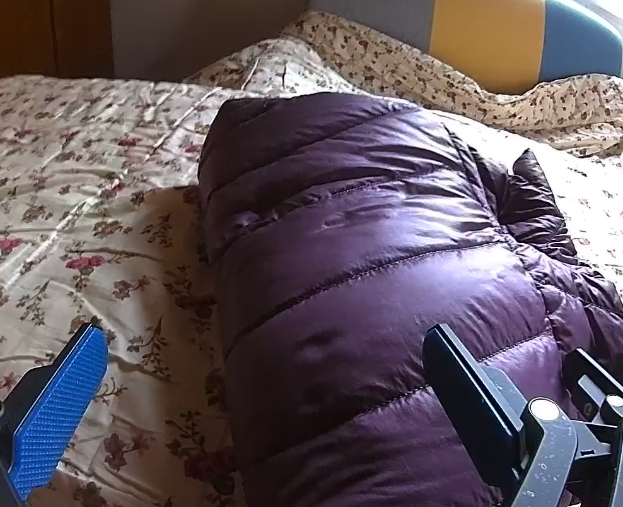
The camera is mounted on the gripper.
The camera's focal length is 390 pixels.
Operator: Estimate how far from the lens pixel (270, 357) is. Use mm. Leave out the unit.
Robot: 162
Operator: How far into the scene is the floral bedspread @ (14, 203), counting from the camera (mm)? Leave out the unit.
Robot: 313
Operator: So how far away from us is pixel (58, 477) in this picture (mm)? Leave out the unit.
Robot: 157
